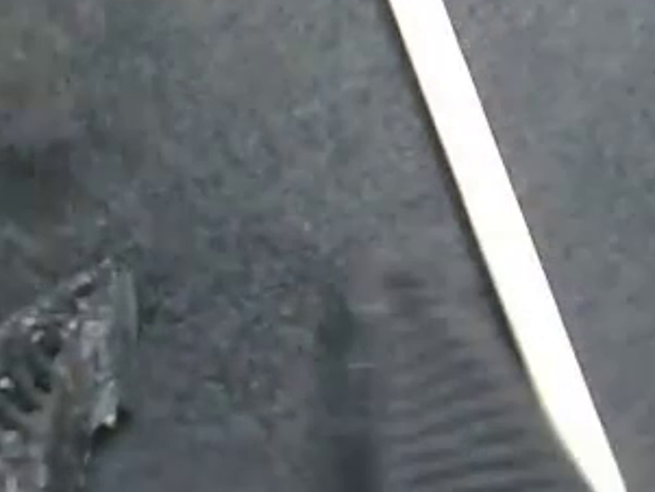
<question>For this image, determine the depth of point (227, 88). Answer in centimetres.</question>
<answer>Close to 12.2 centimetres.</answer>
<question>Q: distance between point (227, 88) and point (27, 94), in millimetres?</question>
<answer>Roughly 25 millimetres.</answer>
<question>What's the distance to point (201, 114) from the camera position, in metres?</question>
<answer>Maybe 0.122 metres.</answer>
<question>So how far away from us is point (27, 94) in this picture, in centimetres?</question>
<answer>Point (27, 94) sits about 11.6 centimetres away.</answer>
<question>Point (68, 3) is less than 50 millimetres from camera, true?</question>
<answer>no</answer>
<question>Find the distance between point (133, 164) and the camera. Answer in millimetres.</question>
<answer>Close to 120 millimetres.</answer>
